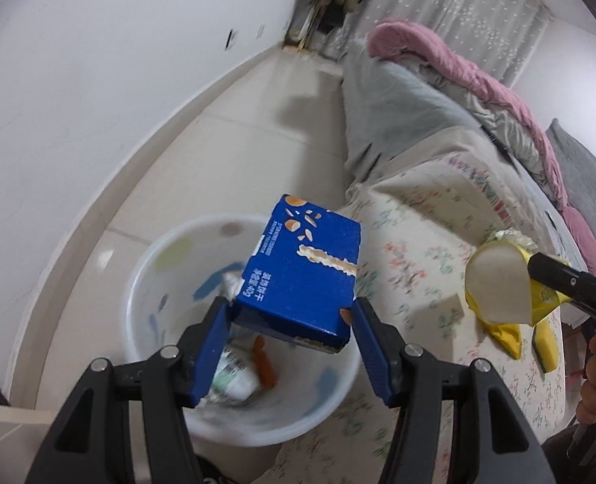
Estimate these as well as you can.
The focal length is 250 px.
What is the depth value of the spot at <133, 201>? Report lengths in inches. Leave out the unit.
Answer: 20.5
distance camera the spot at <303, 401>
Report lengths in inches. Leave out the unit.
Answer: 7.1
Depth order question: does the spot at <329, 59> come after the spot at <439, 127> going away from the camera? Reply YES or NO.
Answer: YES
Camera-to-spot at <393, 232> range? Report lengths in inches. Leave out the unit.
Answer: 10.1
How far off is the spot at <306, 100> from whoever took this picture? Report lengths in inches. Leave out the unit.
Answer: 46.5
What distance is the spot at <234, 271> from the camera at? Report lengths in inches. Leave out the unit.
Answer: 10.0
